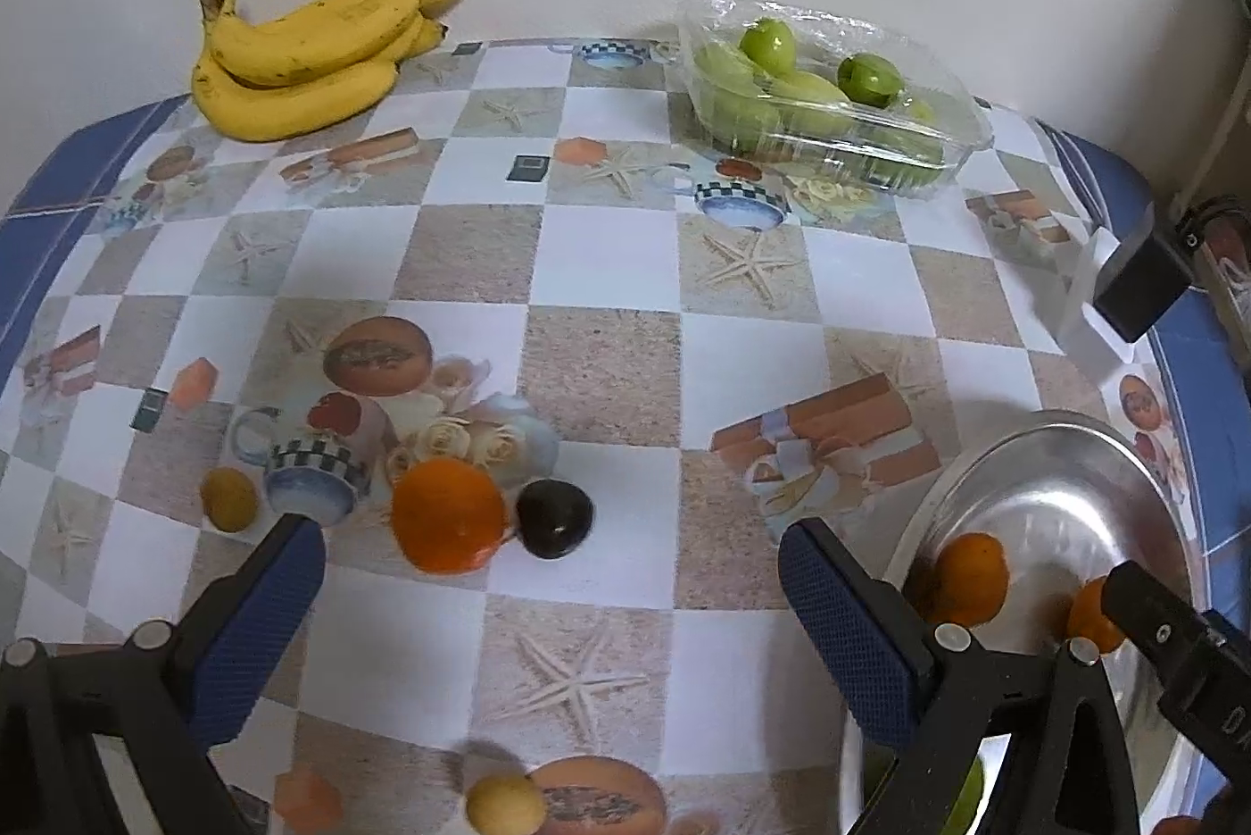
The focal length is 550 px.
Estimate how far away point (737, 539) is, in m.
0.184
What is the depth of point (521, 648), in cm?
17.2
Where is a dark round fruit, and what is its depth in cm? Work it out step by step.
Pixel: (554, 512)
Endpoints: (517, 519), (592, 519)
Size in pixels = 592 − 517 = 75 px
True size ≈ 2.5 cm
Distance = focal length × true size ÷ size in pixels = 550 × 2.5 ÷ 75 = 18.3 cm
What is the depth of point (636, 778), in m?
0.144
